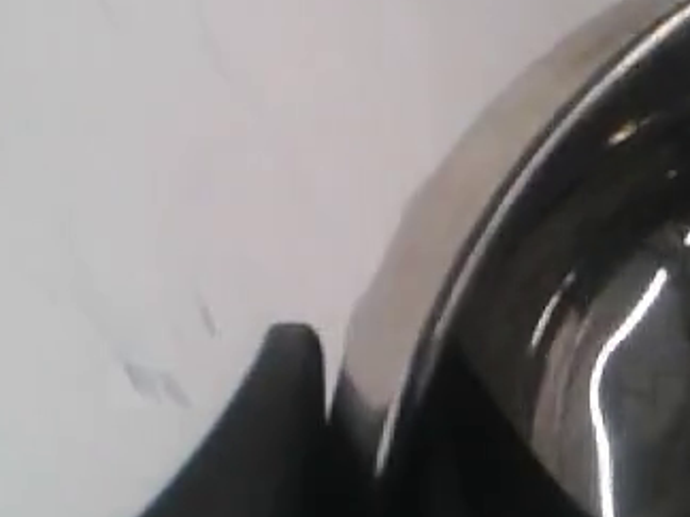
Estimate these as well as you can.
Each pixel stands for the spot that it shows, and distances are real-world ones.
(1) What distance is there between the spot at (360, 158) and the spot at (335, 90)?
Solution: 16 mm
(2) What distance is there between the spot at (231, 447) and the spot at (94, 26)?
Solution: 157 mm
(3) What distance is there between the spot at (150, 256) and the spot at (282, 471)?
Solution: 148 mm
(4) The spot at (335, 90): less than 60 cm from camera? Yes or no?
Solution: yes
